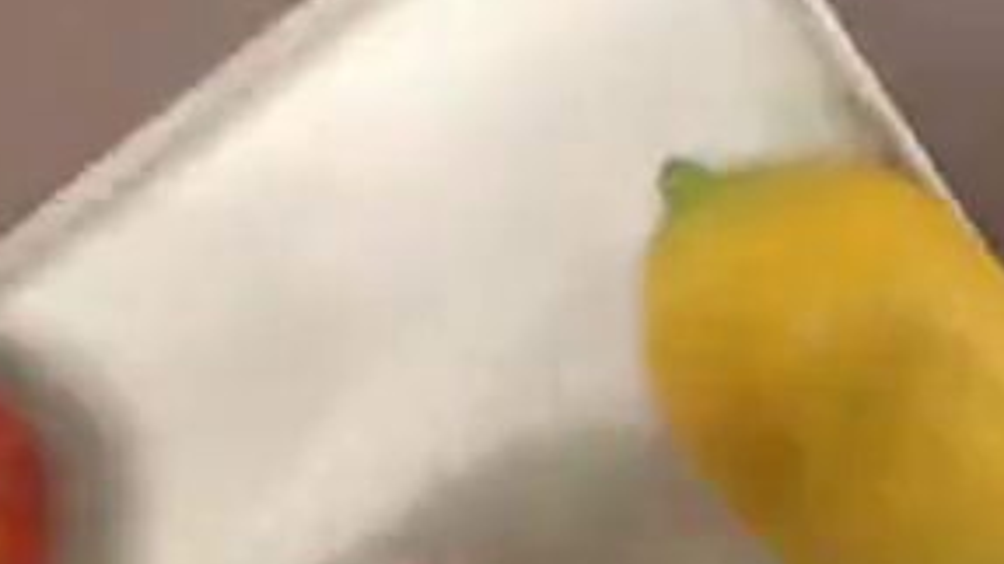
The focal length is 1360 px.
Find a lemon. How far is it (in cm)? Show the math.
Location: (865, 383)
Edge pixels: (727, 504), (994, 256)
Span in the image = sqrt((994 - 727)^2 + (504 - 256)^2) = 364 px
Physical span ≈ 5.6 cm
Depth = focal length * physical span / span in the image = 1360 * 5.6 / 364 = 20.9 cm
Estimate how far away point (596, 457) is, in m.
0.266
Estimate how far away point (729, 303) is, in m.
0.211
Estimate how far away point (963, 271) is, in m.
0.206
